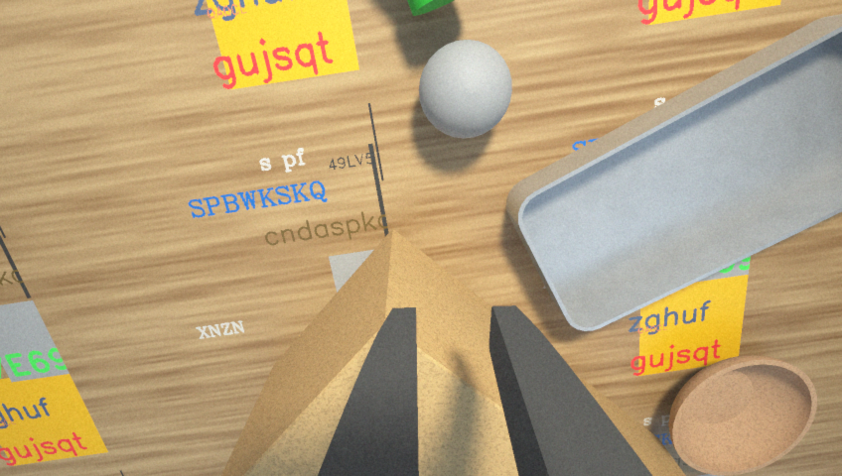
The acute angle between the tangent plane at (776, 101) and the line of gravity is 90 deg.
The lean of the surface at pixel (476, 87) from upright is 83 deg.
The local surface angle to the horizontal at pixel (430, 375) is 0 deg.
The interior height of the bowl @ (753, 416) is 0.8 in.
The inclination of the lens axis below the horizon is 71 deg.
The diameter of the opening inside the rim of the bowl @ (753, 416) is 3.2 in.
